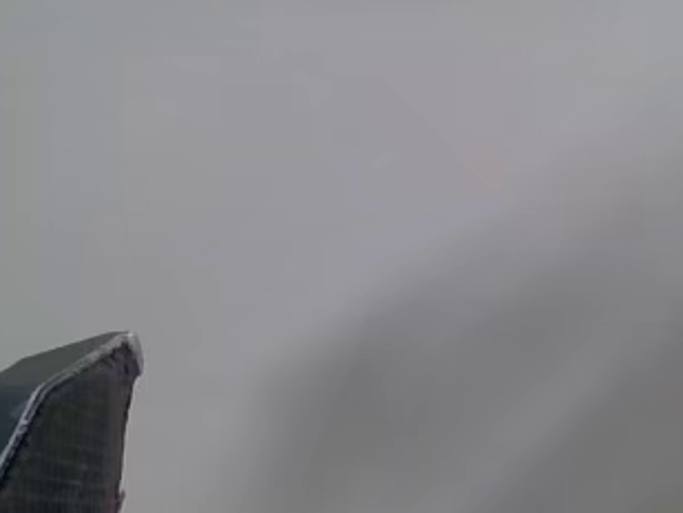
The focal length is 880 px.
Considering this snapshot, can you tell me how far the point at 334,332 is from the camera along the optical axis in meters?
0.16

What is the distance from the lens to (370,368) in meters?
0.16

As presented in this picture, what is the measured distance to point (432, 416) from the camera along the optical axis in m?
0.15

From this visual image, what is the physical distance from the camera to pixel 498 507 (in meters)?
0.13

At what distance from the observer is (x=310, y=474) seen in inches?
5.80

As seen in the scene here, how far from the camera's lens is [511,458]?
5.40 inches

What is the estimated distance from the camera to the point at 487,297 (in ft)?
0.52

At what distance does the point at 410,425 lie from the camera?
0.15m

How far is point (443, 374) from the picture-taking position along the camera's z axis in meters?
0.15
